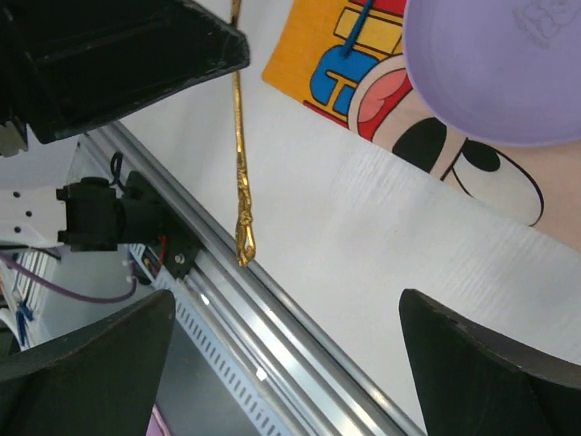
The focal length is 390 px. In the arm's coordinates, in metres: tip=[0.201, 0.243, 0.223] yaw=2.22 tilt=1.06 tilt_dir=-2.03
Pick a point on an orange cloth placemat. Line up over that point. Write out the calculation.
Orange cloth placemat: at (557, 189)
Where the gripper would land: (450, 274)
Offset right in the picture: about 0.074 m
Offset up in the picture: about 0.062 m
Picture right, in the arm's axes = (cos(yaw), sin(yaw)) = (cos(2.22), sin(2.22)) = (-0.605, 0.797)
Picture up, in the arm's axes = (-sin(yaw), cos(yaw)) = (-0.797, -0.605)
Move = offset right * picture right + offset up * picture up = 0.074 * (-0.605, 0.797) + 0.062 * (-0.797, -0.605) = (-0.094, 0.021) m
Target = tip + move = (0.201, 0.243) + (-0.094, 0.021) = (0.107, 0.264) m
Distance to move = sqrt((-0.094)^2 + 0.021^2) = 0.096 m
Lined up already (within 0.02 m)? 0.096 >= 0.02, so no
